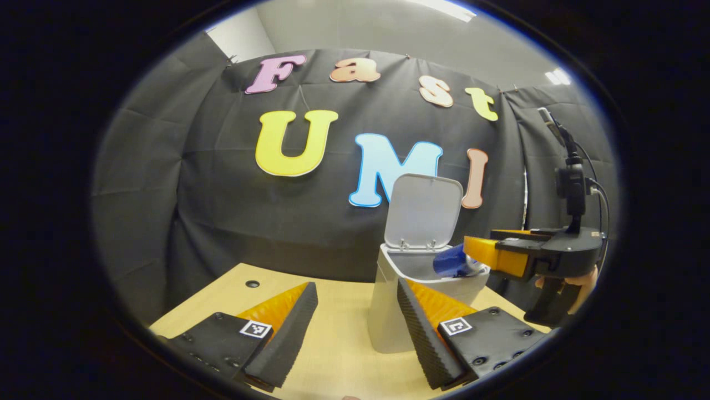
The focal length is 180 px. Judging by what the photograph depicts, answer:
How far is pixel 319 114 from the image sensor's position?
65.8 cm

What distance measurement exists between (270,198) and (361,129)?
1.645 feet

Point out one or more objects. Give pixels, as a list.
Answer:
- tabletop (338,355)

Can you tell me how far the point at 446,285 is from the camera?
0.25m

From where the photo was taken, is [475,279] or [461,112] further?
[461,112]

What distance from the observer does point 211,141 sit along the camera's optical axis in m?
0.65

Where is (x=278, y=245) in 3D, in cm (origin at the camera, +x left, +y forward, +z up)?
(33.5, 71.6, -20.1)

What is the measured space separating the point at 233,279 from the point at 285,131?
2.495 feet

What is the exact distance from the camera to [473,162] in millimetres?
668

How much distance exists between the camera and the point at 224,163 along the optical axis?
2.187 feet

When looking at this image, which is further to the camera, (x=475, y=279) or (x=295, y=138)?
(x=295, y=138)

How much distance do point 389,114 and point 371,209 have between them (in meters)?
0.48

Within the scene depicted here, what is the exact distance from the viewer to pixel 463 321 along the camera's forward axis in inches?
2.39

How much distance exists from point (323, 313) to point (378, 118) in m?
0.88

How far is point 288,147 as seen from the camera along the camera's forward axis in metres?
0.68

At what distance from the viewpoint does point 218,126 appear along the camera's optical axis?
64.7 cm

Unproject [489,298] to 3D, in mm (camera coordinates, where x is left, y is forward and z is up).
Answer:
(-617, 522, -477)
